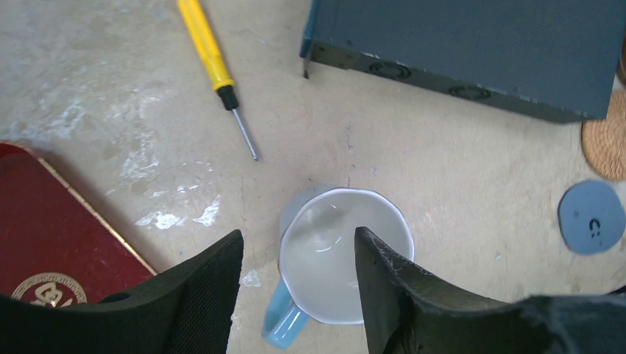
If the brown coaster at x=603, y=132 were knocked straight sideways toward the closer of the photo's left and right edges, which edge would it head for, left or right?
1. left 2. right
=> 2
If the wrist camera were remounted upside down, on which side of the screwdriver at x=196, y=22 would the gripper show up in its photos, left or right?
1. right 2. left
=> 2
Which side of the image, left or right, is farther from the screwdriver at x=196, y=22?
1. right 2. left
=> 1
